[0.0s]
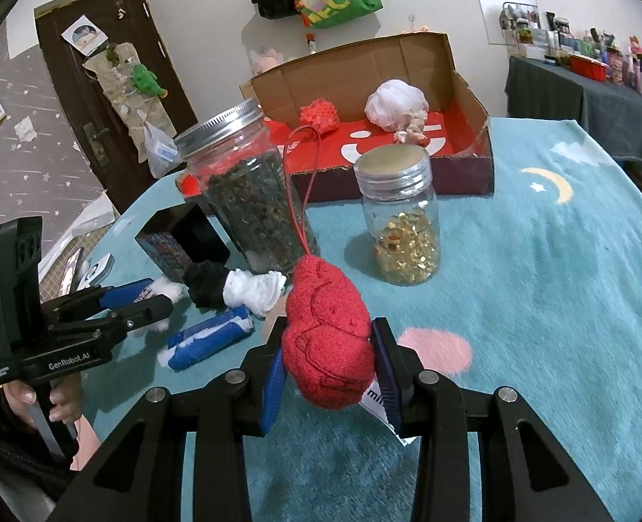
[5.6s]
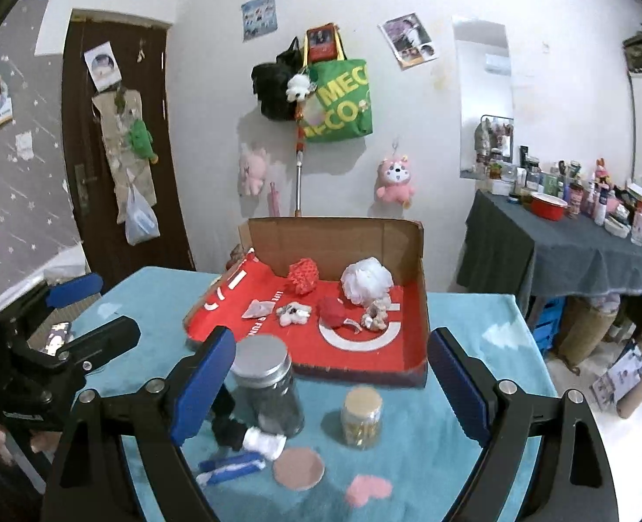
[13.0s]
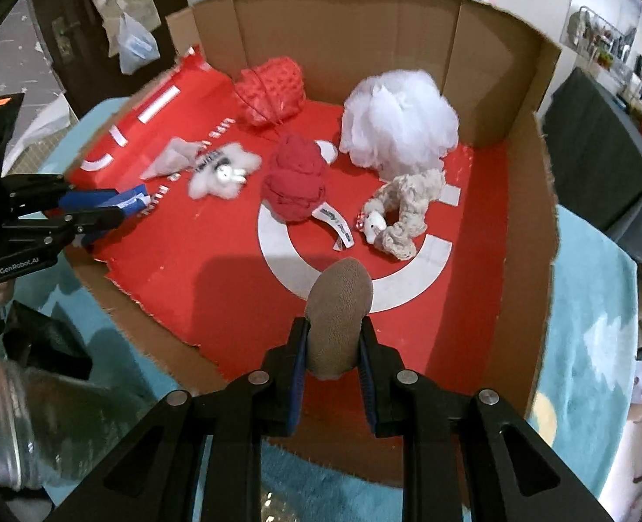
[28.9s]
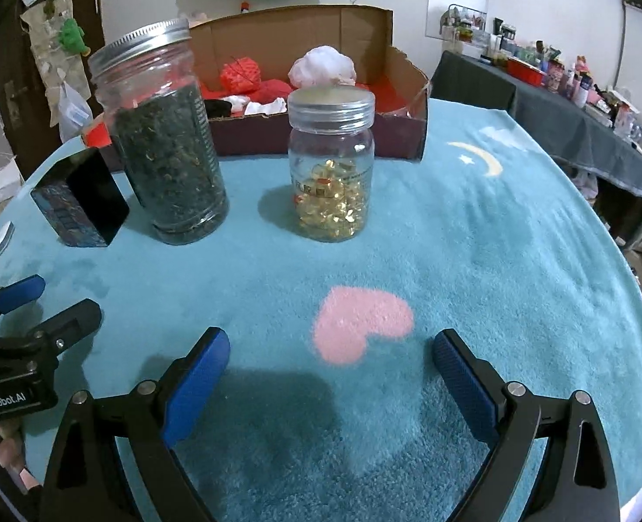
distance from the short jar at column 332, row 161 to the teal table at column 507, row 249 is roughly 4.8 in
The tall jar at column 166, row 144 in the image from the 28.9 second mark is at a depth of 4.2 in.
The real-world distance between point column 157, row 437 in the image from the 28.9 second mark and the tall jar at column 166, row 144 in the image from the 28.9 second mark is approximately 4.8 in.
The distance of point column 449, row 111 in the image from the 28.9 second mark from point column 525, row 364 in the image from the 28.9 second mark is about 13.7 in.
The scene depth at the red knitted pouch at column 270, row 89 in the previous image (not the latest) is 7.8 in.
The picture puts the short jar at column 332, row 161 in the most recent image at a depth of 4.6 in.
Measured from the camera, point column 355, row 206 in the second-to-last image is 7.4 in away.
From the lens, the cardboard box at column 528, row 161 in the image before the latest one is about 4.9 in away.
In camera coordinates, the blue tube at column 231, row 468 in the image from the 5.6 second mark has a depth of 8.3 in.
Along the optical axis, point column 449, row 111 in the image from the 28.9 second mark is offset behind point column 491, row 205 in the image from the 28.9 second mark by 5.4 in.
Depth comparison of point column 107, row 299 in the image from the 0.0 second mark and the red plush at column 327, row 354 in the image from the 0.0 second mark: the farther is point column 107, row 299 in the image from the 0.0 second mark.
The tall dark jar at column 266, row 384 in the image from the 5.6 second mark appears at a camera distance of 8.3 in.
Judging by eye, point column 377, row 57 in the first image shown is 12.9 in from the camera.
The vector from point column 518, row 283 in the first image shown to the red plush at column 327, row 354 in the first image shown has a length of 5.0 in.
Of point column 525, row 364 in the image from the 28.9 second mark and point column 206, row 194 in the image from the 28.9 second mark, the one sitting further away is point column 206, row 194 in the image from the 28.9 second mark.
